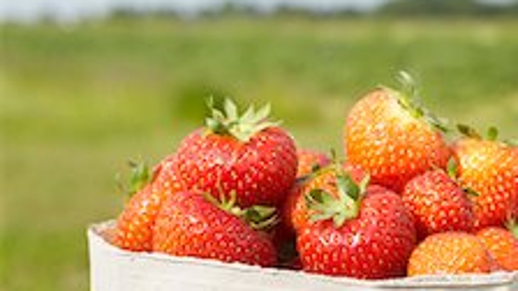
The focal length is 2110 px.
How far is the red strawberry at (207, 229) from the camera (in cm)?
60.2
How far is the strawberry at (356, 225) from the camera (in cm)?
59.9
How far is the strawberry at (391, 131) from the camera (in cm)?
63.5
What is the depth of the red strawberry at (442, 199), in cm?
61.7
